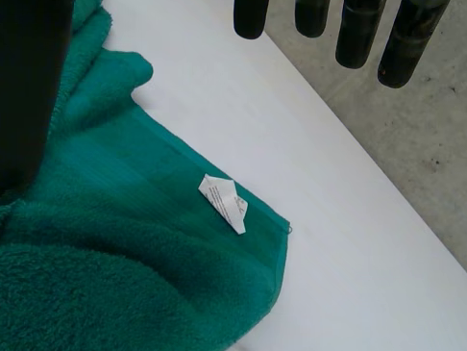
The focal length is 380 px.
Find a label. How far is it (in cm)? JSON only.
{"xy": [225, 201], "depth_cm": 31.0}
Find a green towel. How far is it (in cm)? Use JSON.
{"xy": [77, 309], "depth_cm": 15.7}
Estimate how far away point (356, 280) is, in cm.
37.6
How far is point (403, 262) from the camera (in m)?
0.473
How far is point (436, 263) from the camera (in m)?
0.545
